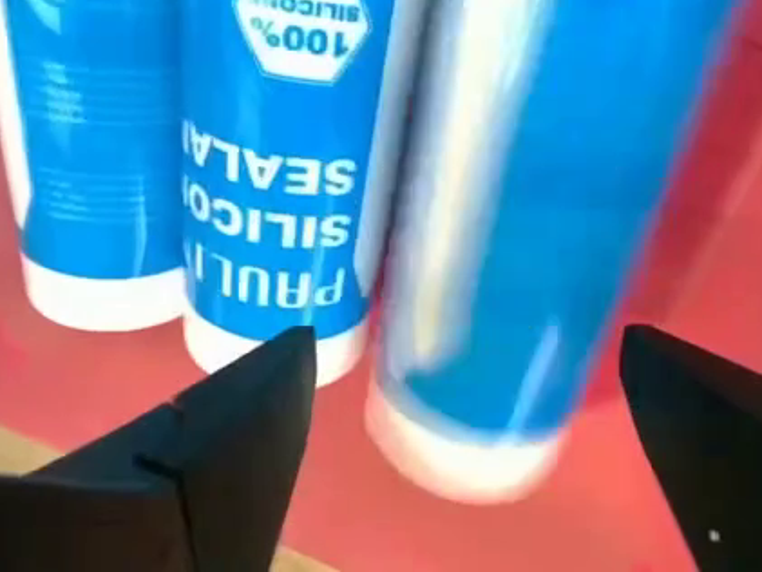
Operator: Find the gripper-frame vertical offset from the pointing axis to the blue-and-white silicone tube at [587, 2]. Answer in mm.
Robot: 59 mm up.
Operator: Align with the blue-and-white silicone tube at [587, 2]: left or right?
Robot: Right.
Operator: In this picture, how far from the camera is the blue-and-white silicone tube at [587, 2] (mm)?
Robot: 83 mm.
